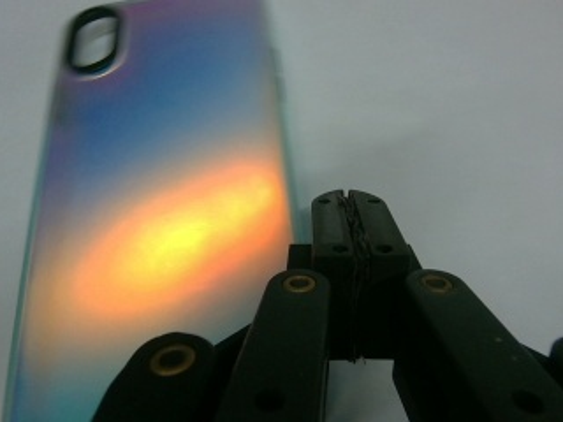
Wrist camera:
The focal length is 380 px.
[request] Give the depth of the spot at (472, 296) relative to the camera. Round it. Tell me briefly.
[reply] Approximately 3 inches.
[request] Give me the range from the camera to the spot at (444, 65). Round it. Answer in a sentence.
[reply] I'd estimate 5 inches.
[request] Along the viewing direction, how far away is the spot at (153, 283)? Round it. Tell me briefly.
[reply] Maybe 4 inches.
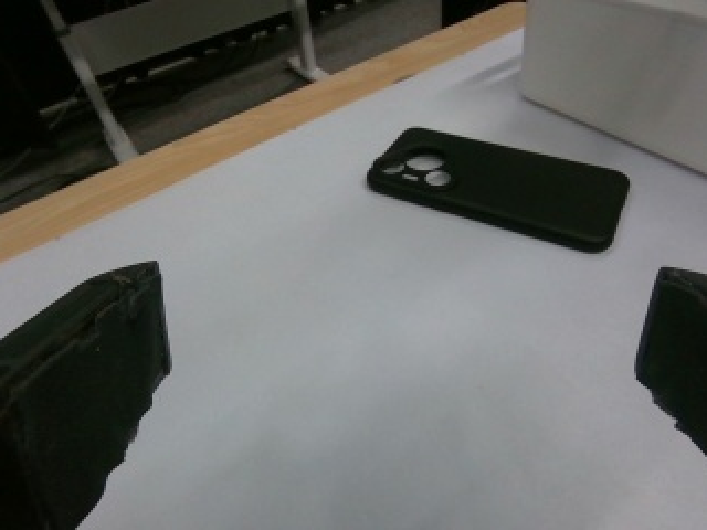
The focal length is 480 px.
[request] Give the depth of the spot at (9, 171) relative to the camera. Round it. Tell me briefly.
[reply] Approximately 62 inches.
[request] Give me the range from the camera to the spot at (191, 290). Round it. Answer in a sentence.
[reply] I'd estimate 11 inches.
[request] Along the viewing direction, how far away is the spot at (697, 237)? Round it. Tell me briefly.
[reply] Maybe 11 inches.
